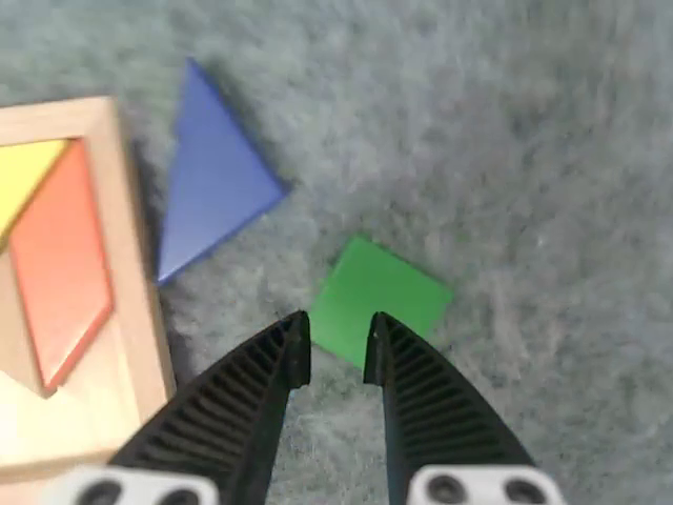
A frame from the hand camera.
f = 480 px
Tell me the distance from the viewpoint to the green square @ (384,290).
Roughly 0.148 metres from the viewpoint.
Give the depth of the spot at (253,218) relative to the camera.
0.143 metres or so.
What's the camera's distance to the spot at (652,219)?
0.153 metres from the camera.
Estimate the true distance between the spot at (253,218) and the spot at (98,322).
Looks like 0.057 metres.
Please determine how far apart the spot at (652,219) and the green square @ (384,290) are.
Close to 0.089 metres.
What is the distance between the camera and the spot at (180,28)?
Its depth is about 0.146 metres.
